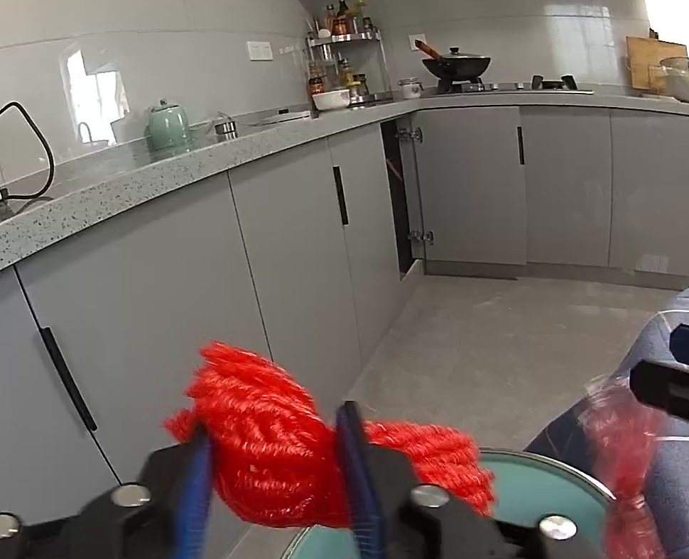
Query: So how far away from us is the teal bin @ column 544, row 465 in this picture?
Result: ~0.25 metres
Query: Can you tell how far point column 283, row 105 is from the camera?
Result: ~1.86 metres
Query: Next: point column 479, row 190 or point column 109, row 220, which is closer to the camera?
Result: Point column 109, row 220
